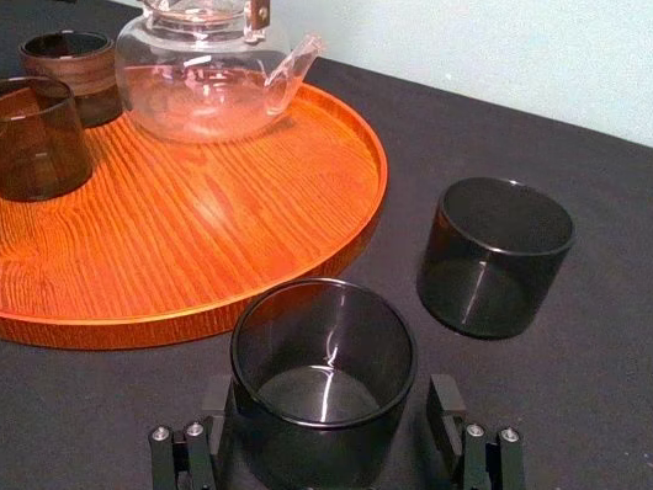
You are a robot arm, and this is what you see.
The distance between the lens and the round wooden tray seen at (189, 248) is 28.9 centimetres.
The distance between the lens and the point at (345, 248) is 27.8 centimetres.
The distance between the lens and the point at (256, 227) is 30.8 centimetres.
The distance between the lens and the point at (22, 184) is 29.9 centimetres.
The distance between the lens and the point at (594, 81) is 45.3 centimetres.
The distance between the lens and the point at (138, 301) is 25.4 centimetres.
